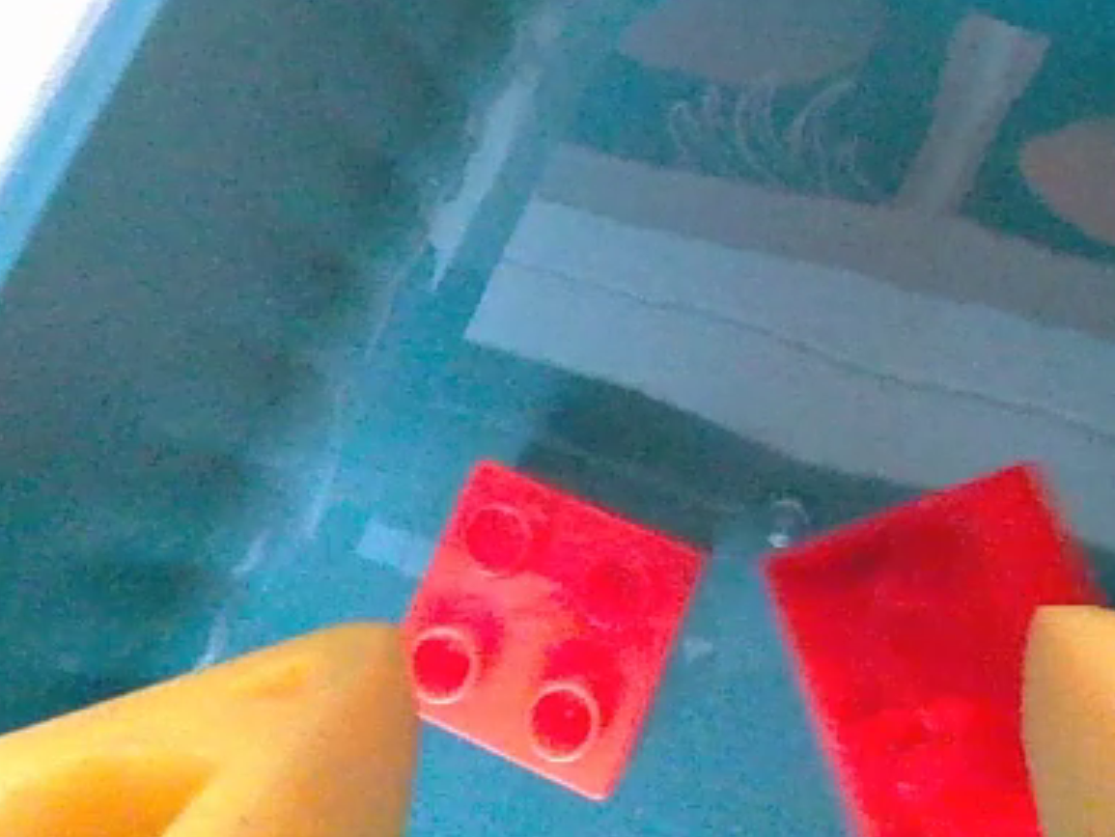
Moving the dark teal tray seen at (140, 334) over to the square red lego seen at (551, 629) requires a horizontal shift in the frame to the right.
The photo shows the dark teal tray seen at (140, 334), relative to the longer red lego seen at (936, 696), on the left.
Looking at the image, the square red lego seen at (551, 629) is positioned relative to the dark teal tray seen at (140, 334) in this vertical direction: down.
